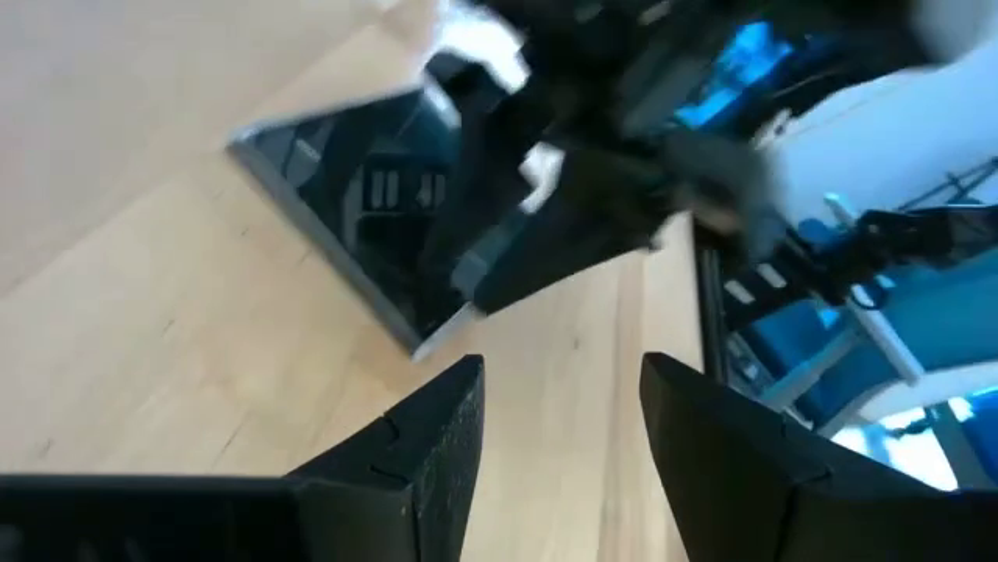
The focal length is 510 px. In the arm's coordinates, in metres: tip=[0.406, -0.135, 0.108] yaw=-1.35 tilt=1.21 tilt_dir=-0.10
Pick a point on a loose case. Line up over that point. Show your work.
Loose case: pixel (367, 205)
Where the gripper would land: (332, 508)
Gap right in the picture ≈ -0.019 m (measured in the arm's xy plane; from this camera angle, the point appears right of the landing spot)
Gap up in the picture ≈ 0.138 m
Picture right, in the arm's axes = (cos(yaw), sin(yaw)) = (cos(-1.35), sin(-1.35)) = (0.219, -0.976)
Picture up, in the arm's axes = (-sin(yaw), cos(yaw)) = (0.976, 0.219)
Move = gap right * picture right + gap up * picture up = -0.019 * (0.219, -0.976) + 0.138 * (0.976, 0.219) = (0.131, 0.049) m
Goal = tip + move = (0.406, -0.135) + (0.131, 0.049) = (0.537, -0.086) m
Distance to move = sqrt(0.131^2 + 0.049^2) = 0.140 m
Lined up before moving (within 0.02 m)? 0.140 >= 0.02, so no
